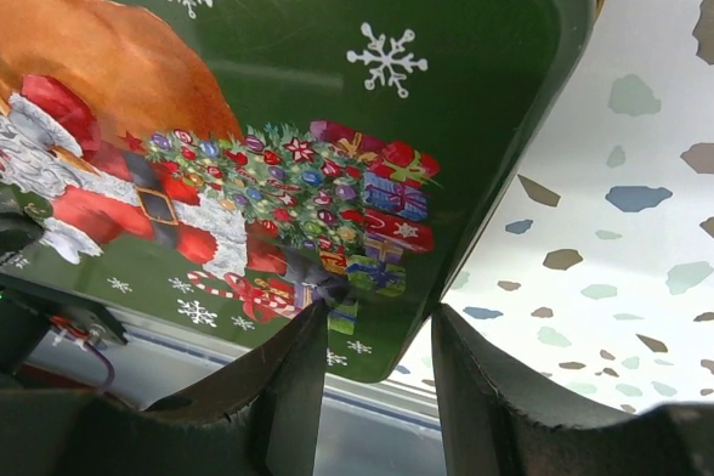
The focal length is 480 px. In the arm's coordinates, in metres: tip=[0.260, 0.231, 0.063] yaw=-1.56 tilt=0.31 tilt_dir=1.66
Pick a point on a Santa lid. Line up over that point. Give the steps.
Santa lid: pixel (45, 102)
Spot straight below the gripper: (377, 313)
Gap right in the picture ≈ -0.074 m
Gap up in the picture ≈ 0.068 m
Picture right, in the arm's axes = (cos(yaw), sin(yaw)) = (cos(-1.56), sin(-1.56)) = (0.011, -1.000)
Picture up, in the arm's axes = (-sin(yaw), cos(yaw)) = (1.000, 0.011)
Move = gap right · picture right + gap up · picture up = -0.074 · (0.011, -1.000) + 0.068 · (1.000, 0.011) = (0.067, 0.075) m
Target = tip + move = (0.260, 0.231) + (0.067, 0.075) = (0.327, 0.306) m
Length of the move = √(0.067² + 0.075²) = 0.101 m
Lined up already (within 0.02 m)? 0.101 ≥ 0.02, so no
